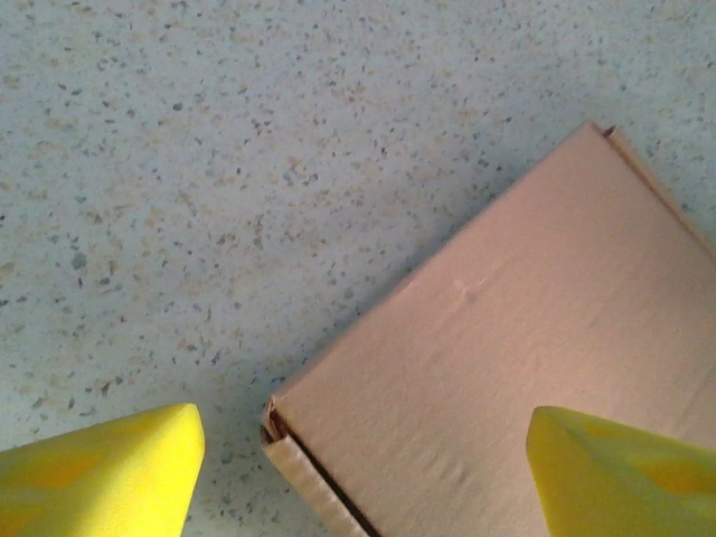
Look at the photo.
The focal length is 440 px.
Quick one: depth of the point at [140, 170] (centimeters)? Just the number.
14.5
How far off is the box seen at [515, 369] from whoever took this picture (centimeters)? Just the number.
11.7
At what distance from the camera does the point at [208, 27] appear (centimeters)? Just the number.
16.5
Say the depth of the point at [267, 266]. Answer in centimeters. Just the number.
14.8
